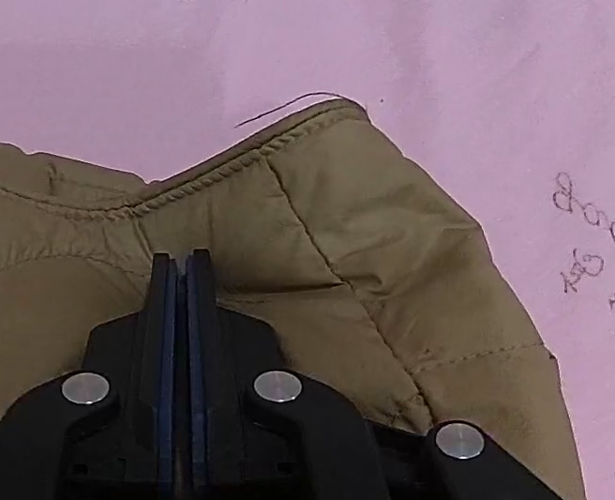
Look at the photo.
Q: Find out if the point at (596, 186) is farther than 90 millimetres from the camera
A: yes
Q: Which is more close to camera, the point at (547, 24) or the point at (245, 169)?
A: the point at (245, 169)
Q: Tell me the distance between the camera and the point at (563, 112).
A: about 173 millimetres
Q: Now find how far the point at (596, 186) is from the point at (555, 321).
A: about 47 millimetres
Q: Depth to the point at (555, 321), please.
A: about 140 millimetres
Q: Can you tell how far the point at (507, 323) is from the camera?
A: about 120 millimetres
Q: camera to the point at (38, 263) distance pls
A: about 136 millimetres
